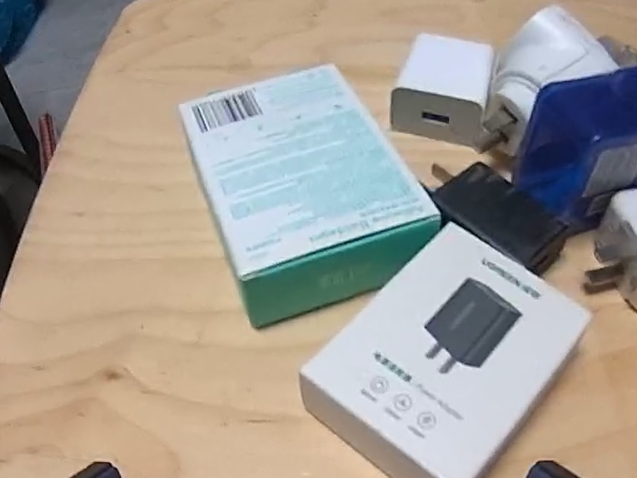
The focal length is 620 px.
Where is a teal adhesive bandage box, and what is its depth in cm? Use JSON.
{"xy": [316, 202], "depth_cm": 21.0}
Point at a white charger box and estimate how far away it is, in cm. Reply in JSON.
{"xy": [436, 372], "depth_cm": 17.7}
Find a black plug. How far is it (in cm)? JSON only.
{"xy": [478, 199], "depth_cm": 22.4}
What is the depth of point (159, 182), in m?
0.267
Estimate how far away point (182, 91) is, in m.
0.305
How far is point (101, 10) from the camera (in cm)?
108.1
